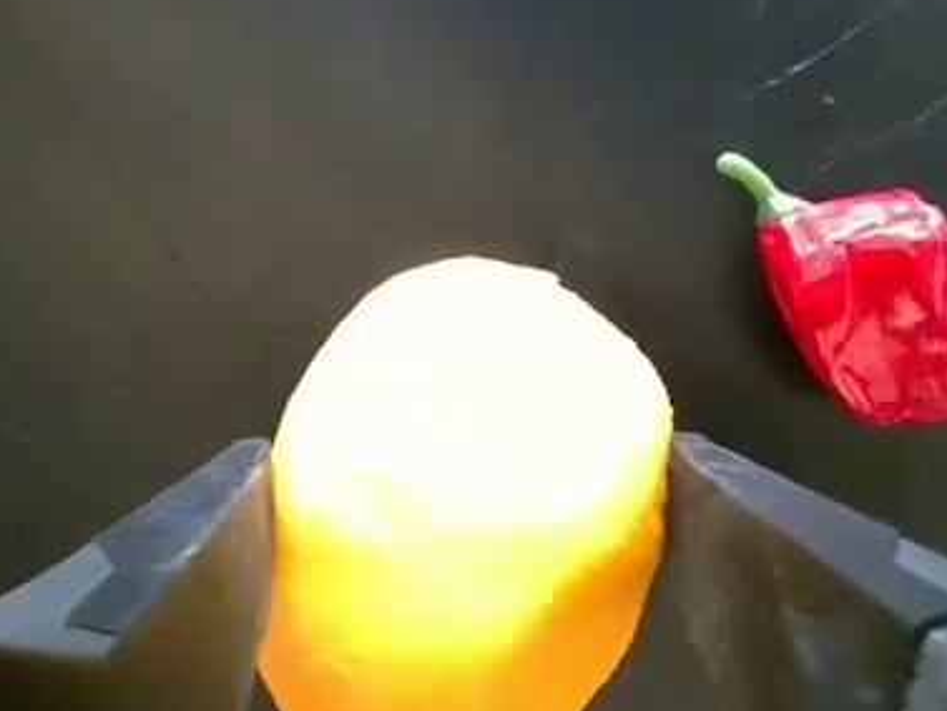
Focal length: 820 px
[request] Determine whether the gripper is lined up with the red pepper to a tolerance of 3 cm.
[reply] No
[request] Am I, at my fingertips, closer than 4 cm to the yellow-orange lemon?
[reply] Yes
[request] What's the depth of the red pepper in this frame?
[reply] 10.8 cm.
